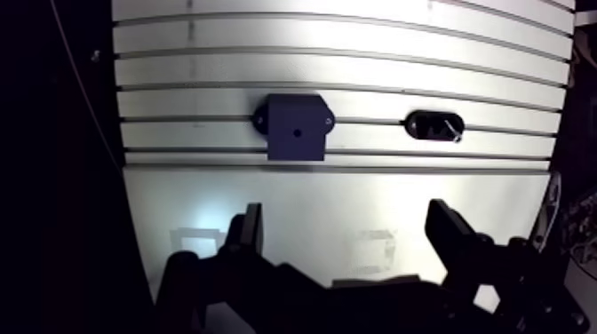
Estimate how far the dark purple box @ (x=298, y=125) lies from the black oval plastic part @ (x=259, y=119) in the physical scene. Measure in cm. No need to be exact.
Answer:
about 8 cm
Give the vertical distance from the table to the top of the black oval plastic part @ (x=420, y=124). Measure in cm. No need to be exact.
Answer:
about 4 cm
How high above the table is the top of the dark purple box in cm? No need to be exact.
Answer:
about 7 cm
